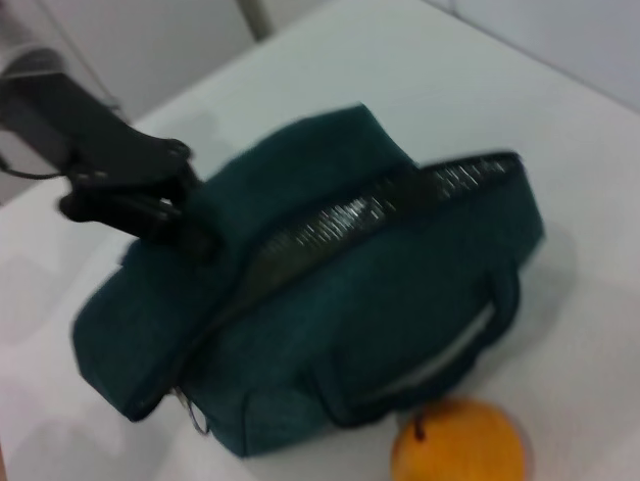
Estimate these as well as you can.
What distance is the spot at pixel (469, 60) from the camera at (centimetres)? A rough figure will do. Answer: Roughly 66 cm from the viewpoint.
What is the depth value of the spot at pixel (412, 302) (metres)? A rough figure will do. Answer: I'd say 0.38 m.
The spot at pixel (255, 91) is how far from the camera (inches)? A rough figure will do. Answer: Approximately 30 in.
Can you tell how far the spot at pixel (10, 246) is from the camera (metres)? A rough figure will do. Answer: About 0.70 m from the camera.
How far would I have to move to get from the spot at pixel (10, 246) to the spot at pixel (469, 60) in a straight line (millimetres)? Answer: ~543 mm
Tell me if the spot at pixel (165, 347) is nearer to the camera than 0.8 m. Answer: yes
